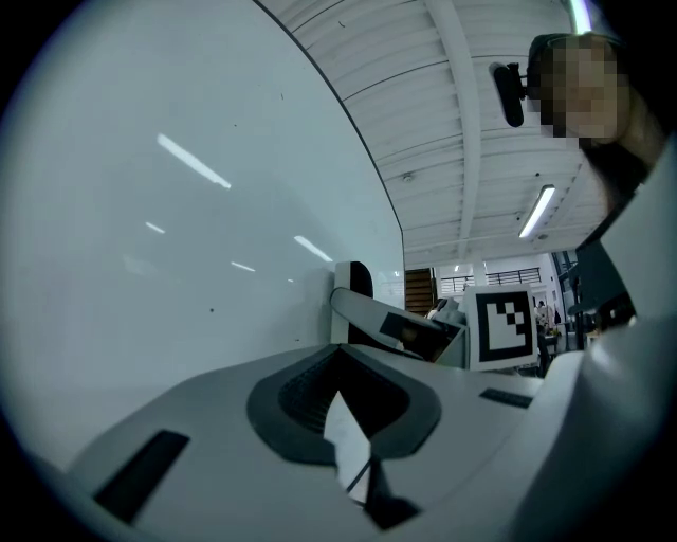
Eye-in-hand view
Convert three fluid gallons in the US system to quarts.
Three US gallons is 12 quarts.
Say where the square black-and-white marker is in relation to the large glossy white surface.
to the right of it
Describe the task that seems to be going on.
Someone seems to be using a gripper close to a glossy white board, perhaps to wipe or handle something on it, but the exact task isn't clear.
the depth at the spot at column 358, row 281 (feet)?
It's about 0.6 feet away.
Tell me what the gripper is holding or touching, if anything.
It isn't clear whether the gripper is holding anything, though its body is right up against a glossy white surface.
